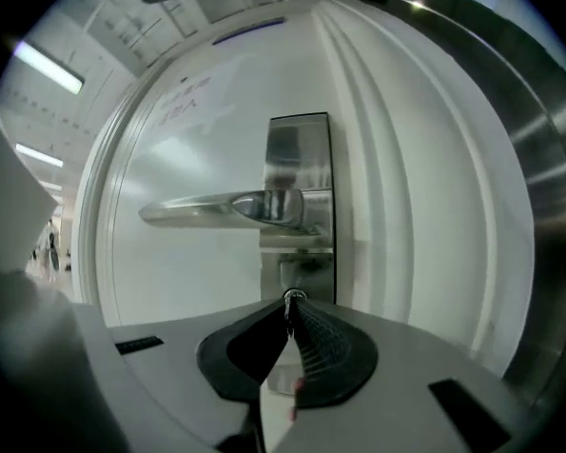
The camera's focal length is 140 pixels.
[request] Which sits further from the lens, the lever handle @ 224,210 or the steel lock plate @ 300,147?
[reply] The steel lock plate.
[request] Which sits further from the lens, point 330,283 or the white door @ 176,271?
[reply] The white door @ 176,271.
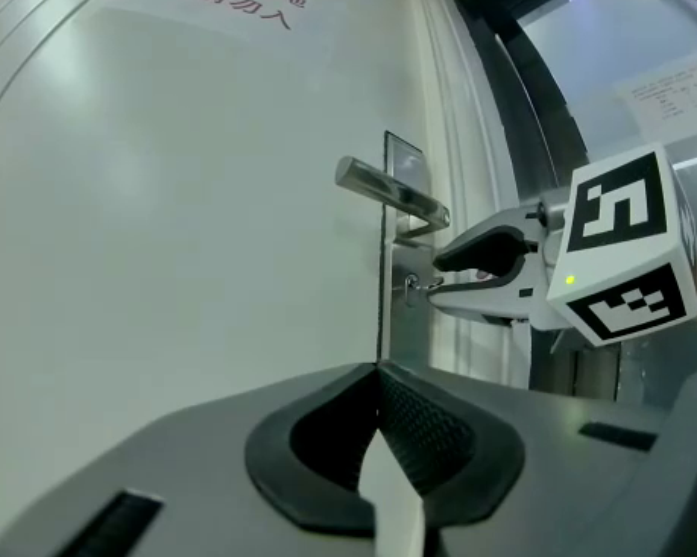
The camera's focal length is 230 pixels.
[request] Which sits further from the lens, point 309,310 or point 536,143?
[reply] Point 536,143.
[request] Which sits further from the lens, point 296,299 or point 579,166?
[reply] Point 579,166.
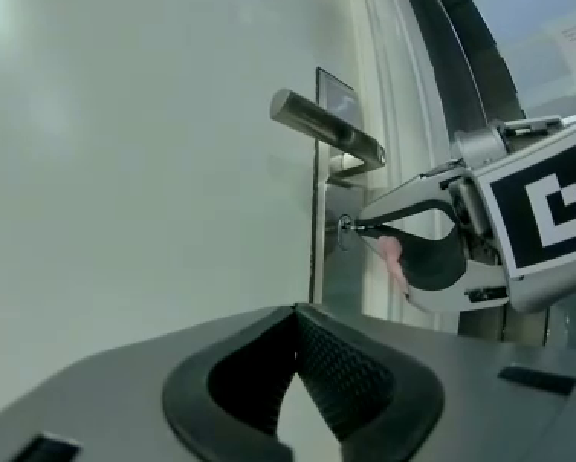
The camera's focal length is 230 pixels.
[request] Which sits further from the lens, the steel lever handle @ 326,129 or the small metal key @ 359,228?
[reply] The small metal key.
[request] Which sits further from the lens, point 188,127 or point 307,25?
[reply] Point 307,25.
